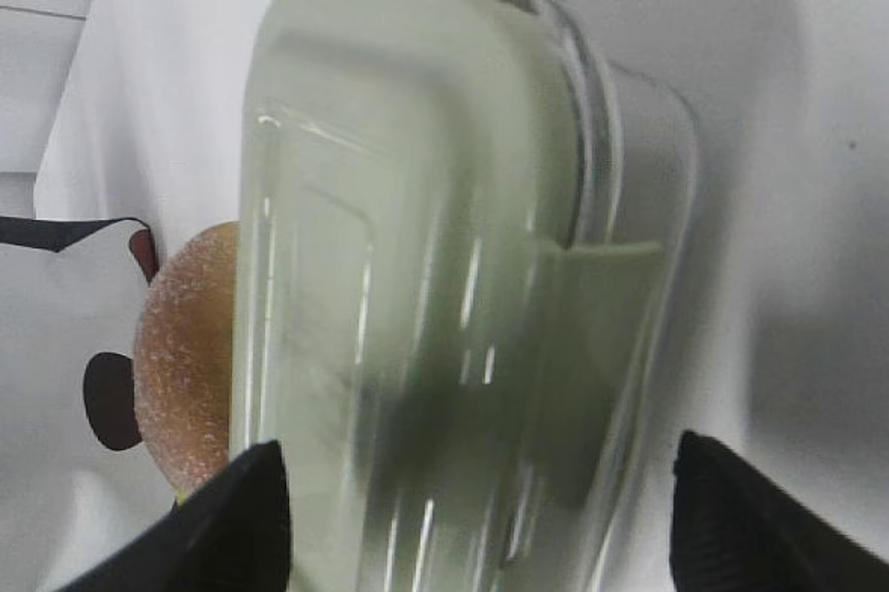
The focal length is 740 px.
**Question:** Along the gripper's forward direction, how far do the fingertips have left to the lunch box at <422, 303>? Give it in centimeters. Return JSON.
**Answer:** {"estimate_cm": 0.9}

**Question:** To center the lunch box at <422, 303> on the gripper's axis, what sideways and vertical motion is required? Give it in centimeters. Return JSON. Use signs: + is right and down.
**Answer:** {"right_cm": -0.9, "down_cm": -2.9}

